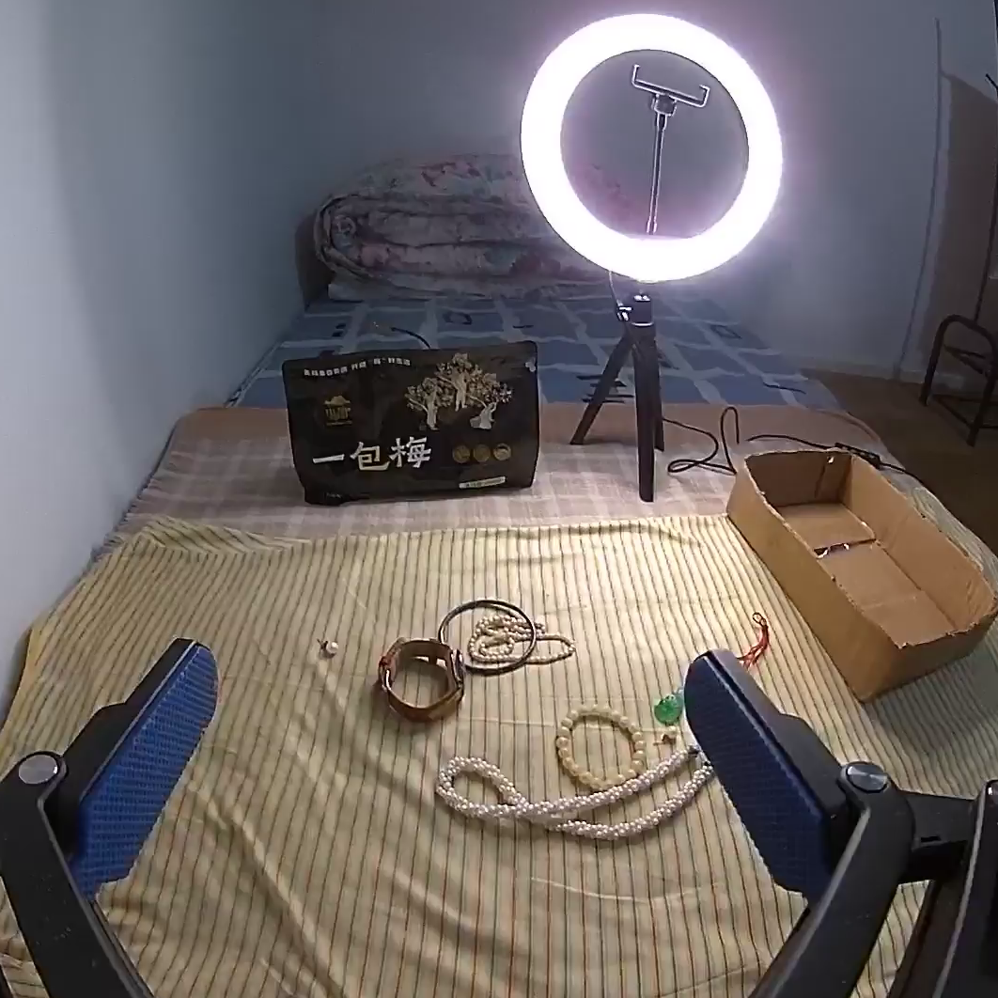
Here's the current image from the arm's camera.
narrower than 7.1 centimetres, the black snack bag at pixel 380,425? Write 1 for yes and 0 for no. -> 0
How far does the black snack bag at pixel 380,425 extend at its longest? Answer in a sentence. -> The maximum extent of the black snack bag at pixel 380,425 is roughly 23.6 centimetres.
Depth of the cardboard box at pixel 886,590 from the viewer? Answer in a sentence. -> As far as I can tell, the cardboard box at pixel 886,590 is 41.5 centimetres from the camera.
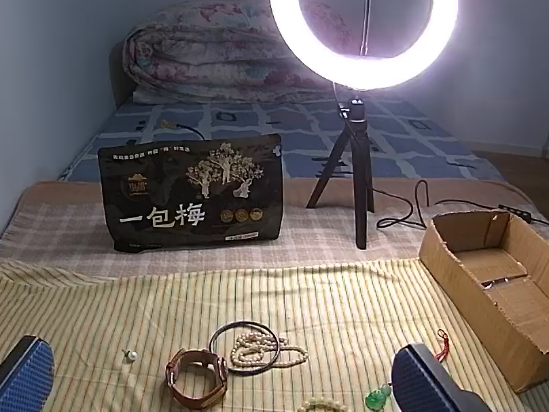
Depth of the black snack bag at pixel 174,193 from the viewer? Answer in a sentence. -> As far as I can tell, the black snack bag at pixel 174,193 is 54.4 centimetres from the camera.
